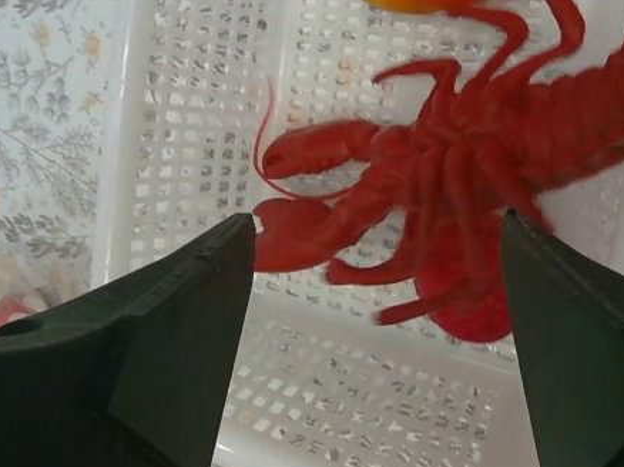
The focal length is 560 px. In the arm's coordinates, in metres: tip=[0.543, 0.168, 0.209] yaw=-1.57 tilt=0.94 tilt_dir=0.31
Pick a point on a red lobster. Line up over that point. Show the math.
Red lobster: at (500, 140)
Spot straight below the gripper: (468, 199)
Offset right in the image ~ 0.014 m
Offset up in the image ~ 0.025 m
Image right, in the arm's axes = (cos(yaw), sin(yaw)) = (cos(-1.57), sin(-1.57)) = (0.001, -1.000)
Image up, in the arm's axes = (-sin(yaw), cos(yaw)) = (1.000, 0.001)
Move = offset right * image right + offset up * image up = 0.014 * (0.001, -1.000) + 0.025 * (1.000, 0.001) = (0.025, -0.014) m
New position = tip + move = (0.543, 0.168) + (0.025, -0.014) = (0.568, 0.154) m
Distance to move = sqrt(0.025**2 + (-0.014)**2) = 0.029 m
Lined up already (within 0.02 m)? 0.029 >= 0.02, so no
